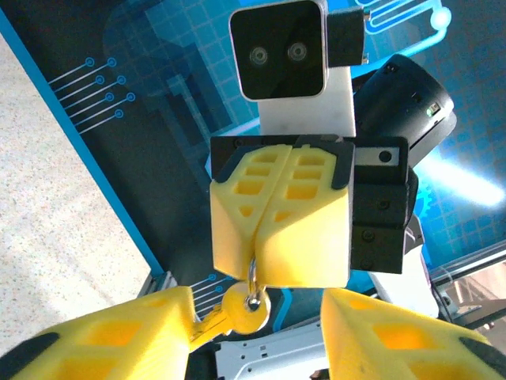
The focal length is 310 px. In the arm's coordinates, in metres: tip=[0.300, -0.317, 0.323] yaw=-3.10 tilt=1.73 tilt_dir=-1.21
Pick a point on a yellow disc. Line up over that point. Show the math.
Yellow disc: pixel (243, 306)
Where the gripper would land: (257, 302)
Gap right in the image: about -0.001 m
Gap up in the image: about -0.002 m
Image right, in the arm's axes = (cos(yaw), sin(yaw)) = (cos(-3.10), sin(-3.10)) = (-0.999, -0.042)
Image up, in the arm's axes = (-sin(yaw), cos(yaw)) = (0.042, -0.999)
Move = gap right * image right + gap up * image up = -0.001 * (-0.999, -0.042) + (-0.002) * (0.042, -0.999) = (0.001, 0.002) m
Goal = tip + move = (0.300, -0.317) + (0.001, 0.002) = (0.301, -0.315) m
Distance to move = sqrt(0.001^2 + 0.002^2) = 0.002 m
Lined up already (within 0.02 m)? 0.002 < 0.02, so yes
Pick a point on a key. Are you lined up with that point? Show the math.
Key: pixel (253, 279)
Where the gripper would land: (257, 302)
Gap right in the image: about -0.008 m
Gap up in the image: about -0.004 m
Image right, in the arm's axes = (cos(yaw), sin(yaw)) = (cos(-3.10), sin(-3.10)) = (-0.999, -0.042)
Image up, in the arm's axes = (-sin(yaw), cos(yaw)) = (0.042, -0.999)
Move = gap right * image right + gap up * image up = -0.008 * (-0.999, -0.042) + (-0.004) * (0.042, -0.999) = (0.008, 0.004) m
Goal = tip + move = (0.300, -0.317) + (0.008, 0.004) = (0.308, -0.313) m
Distance to move = sqrt(0.008^2 + 0.004^2) = 0.009 m
Lined up (within 0.02 m)? 0.009 < 0.02, so yes
